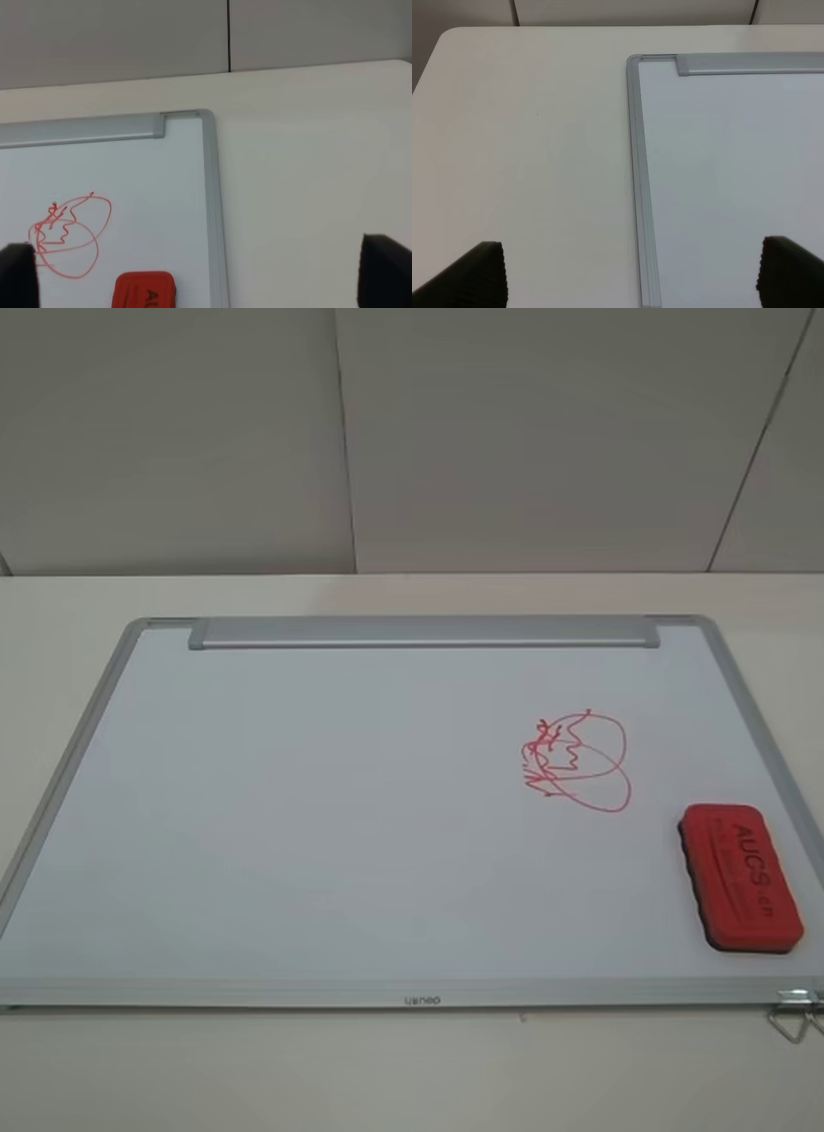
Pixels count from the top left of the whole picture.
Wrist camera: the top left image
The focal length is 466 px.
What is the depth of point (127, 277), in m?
0.453
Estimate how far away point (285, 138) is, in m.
0.595
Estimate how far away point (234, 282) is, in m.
0.462
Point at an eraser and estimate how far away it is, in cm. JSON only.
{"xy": [144, 299], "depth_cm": 43.4}
